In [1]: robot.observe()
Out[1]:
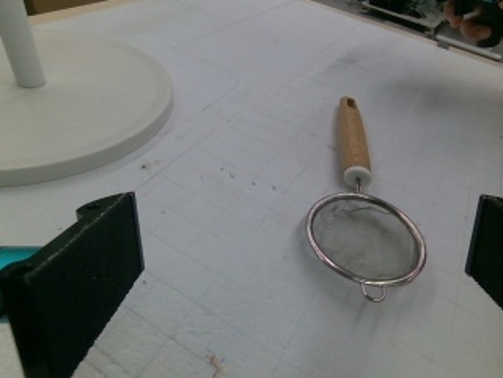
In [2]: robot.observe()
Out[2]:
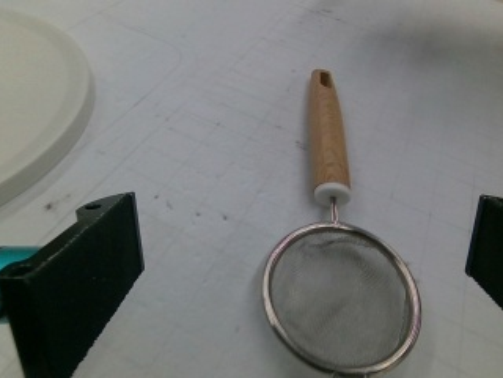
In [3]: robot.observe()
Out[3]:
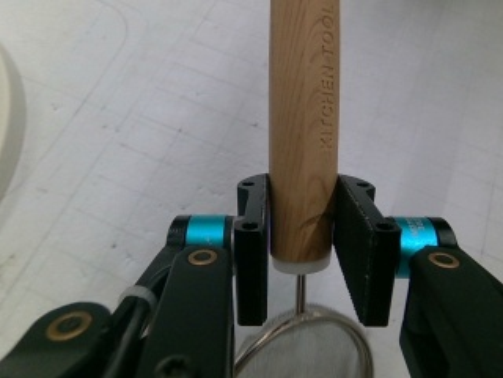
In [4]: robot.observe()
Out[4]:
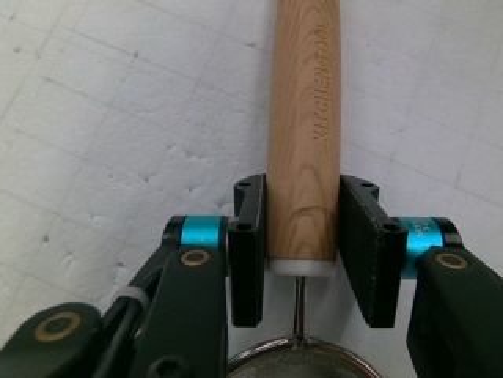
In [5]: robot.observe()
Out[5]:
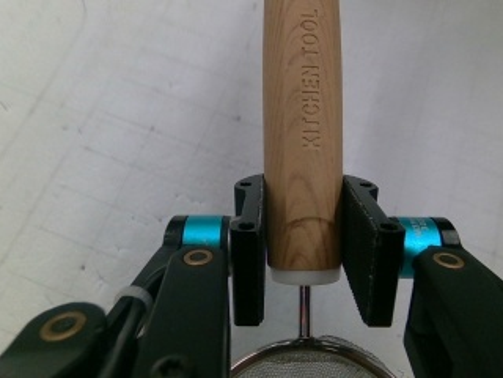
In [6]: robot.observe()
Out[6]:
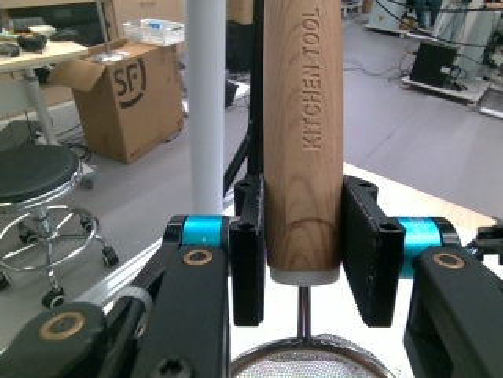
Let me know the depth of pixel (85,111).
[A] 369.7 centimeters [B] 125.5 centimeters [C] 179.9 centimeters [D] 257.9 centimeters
[C] 179.9 centimeters

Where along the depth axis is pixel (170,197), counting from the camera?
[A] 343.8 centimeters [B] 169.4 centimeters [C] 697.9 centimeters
[B] 169.4 centimeters

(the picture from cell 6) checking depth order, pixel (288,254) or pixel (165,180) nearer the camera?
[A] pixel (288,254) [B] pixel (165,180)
[A] pixel (288,254)

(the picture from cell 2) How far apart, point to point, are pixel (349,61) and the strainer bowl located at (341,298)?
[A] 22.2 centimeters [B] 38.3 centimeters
[A] 22.2 centimeters

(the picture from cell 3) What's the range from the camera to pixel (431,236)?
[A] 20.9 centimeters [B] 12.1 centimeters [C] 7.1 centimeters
[C] 7.1 centimeters

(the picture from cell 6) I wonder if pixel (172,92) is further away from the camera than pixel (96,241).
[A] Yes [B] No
[A] Yes

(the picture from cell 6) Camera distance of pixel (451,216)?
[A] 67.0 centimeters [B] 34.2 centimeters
[A] 67.0 centimeters

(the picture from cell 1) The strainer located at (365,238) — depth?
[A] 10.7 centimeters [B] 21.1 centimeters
[B] 21.1 centimeters

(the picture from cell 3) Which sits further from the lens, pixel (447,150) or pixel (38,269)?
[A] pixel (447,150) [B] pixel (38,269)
[A] pixel (447,150)

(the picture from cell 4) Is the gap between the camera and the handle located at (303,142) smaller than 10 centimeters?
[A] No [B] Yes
[B] Yes

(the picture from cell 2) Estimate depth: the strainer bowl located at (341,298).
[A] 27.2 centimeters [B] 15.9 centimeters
[B] 15.9 centimeters

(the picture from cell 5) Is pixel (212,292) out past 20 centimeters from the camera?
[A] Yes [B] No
[B] No

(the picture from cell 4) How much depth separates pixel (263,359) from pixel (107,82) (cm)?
3.0 centimeters

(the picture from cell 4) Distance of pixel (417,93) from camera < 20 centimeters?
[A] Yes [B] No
[A] Yes

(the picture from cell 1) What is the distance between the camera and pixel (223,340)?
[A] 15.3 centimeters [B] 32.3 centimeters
[A] 15.3 centimeters

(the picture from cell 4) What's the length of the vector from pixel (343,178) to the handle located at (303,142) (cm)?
1.5 centimeters

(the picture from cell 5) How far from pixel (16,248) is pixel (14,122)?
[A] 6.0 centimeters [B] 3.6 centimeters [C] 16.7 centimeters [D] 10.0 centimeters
[A] 6.0 centimeters

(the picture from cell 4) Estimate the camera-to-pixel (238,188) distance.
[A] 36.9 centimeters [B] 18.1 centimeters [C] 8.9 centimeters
[C] 8.9 centimeters

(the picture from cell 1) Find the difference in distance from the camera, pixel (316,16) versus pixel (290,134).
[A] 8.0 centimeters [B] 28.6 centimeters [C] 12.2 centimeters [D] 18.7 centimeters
[B] 28.6 centimeters

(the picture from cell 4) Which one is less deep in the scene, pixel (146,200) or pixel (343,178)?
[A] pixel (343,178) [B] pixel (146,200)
[A] pixel (343,178)

